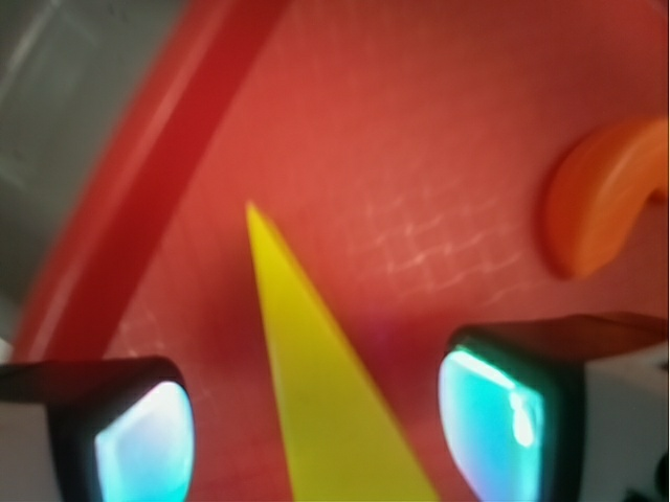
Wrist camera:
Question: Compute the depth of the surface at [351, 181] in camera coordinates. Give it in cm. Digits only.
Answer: 9.0

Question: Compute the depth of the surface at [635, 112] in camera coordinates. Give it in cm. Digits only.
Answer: 9.0

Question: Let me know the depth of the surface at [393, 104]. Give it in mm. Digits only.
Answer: 90

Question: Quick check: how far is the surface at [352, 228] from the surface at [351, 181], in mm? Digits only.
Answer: 12

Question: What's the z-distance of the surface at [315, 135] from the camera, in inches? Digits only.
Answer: 3.6

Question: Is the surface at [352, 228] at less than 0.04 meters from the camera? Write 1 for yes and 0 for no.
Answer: 0

